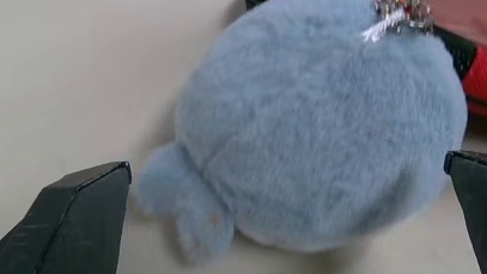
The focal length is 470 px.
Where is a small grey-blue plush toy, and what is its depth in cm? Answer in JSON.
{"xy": [318, 128], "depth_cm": 11.1}
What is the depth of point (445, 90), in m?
0.11
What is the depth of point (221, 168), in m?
0.12
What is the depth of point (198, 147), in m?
0.12
